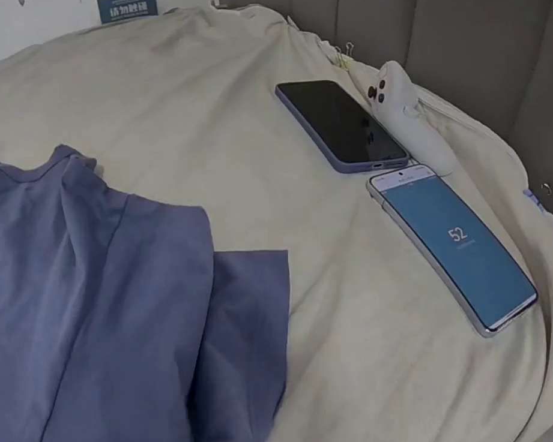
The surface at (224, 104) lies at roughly 36 cm from the camera.
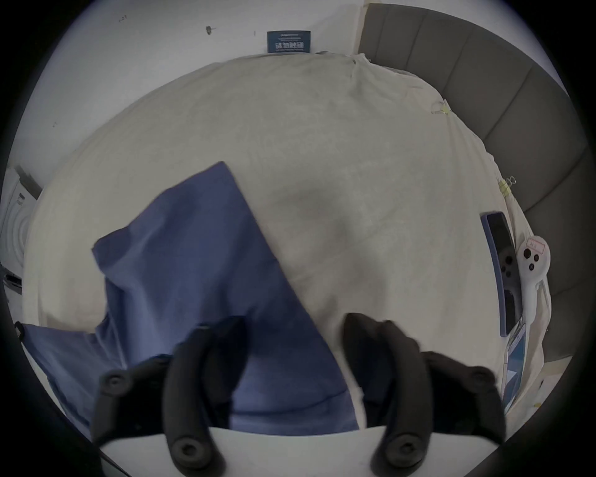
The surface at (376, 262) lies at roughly 12 cm from the camera.
